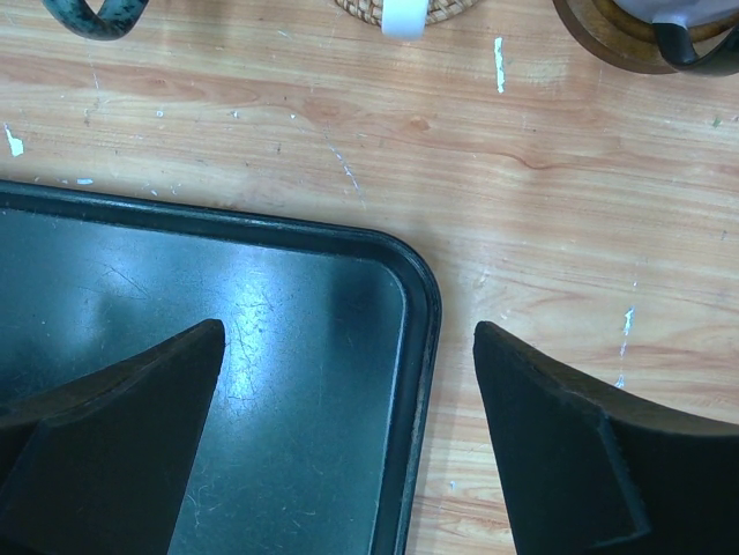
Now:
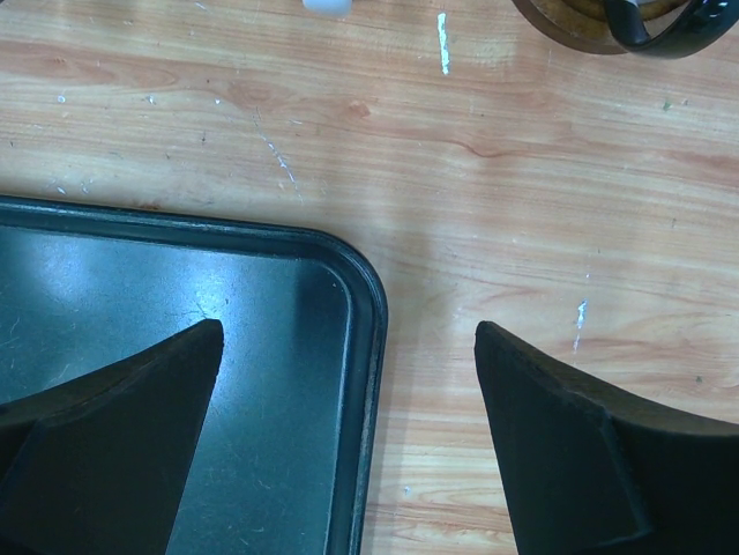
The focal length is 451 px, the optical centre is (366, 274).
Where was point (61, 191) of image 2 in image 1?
[154, 193]
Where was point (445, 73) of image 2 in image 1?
[500, 91]
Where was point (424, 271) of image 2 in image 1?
[475, 274]
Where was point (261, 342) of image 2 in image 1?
[321, 335]
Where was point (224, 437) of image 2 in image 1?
[283, 422]
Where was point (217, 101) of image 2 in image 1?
[293, 115]
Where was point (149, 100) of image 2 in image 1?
[233, 114]
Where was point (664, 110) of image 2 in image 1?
[714, 126]
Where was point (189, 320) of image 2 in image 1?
[258, 312]
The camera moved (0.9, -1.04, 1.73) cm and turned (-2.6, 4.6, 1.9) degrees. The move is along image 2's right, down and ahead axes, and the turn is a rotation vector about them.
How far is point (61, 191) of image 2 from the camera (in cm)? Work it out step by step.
Same point in image 1: (154, 193)
Lens distortion: small
With the camera's turn undone = (154, 193) rotated by (2.6, -4.6, -1.9) degrees = (103, 176)
Shift in x = 103 - 61 = 42 px
Pixels from centre = 103 - 366 = -263 px
Depth = (focal length · move right - pixels from centre · move ahead) / shift = (451 · 0.9 - (-263) · 1.73) / 42 = (405.9 - (-454.99)) / 42 = 860.89 / 42 = 20.5 cm
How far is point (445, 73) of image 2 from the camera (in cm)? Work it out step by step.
Same point in image 1: (500, 91)
Lens distortion: small
With the camera's turn undone = (500, 91) rotated by (2.6, -4.6, -1.9) degrees = (457, 67)
Shift in x = 457 - 445 = 12 px
Pixels from centre = 457 - 366 = 91 px
Depth = (focal length · move right - pixels from centre · move ahead) / shift = (451 · 0.9 - 91 · 1.73) / 12 = (405.9 - 157.43) / 12 = 248.47 / 12 = 20.7 cm
